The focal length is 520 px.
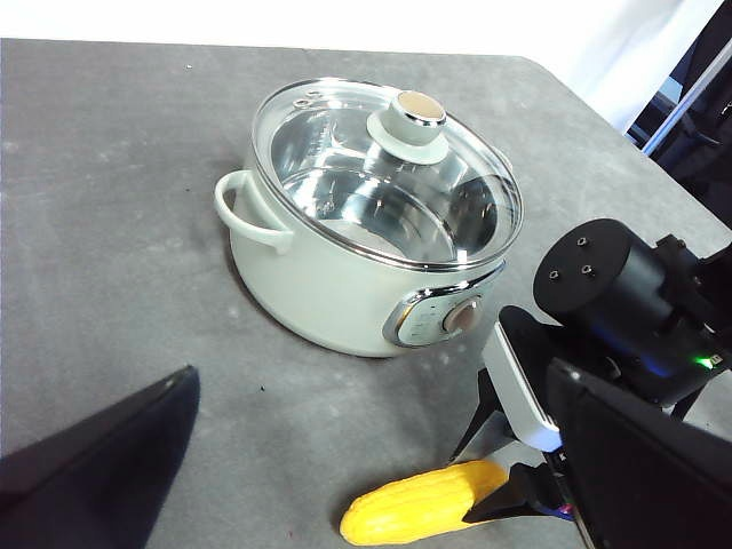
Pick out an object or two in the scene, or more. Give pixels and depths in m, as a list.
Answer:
- lidded sage-green pot (344, 287): 0.381 m

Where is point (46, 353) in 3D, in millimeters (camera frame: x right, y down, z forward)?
(-240, 58, 382)

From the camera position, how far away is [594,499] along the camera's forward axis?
0.112 meters

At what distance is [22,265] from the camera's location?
42.1 cm

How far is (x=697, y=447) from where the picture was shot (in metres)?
0.087

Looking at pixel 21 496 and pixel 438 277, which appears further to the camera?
pixel 438 277

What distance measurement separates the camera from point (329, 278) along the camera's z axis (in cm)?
37.9

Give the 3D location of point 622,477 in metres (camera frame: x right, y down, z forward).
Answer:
(0.048, 0.039, 0.101)

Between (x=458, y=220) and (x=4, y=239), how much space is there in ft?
1.326

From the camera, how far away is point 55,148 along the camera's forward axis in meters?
0.517

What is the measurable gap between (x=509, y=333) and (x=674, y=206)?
714mm

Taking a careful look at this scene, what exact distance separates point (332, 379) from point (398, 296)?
109 millimetres

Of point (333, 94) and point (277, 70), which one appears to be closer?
point (333, 94)

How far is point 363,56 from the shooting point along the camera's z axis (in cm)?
86.6

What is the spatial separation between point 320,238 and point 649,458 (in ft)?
0.943

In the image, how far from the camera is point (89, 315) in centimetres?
41.2

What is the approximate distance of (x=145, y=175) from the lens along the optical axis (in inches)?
20.91

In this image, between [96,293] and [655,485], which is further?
[96,293]
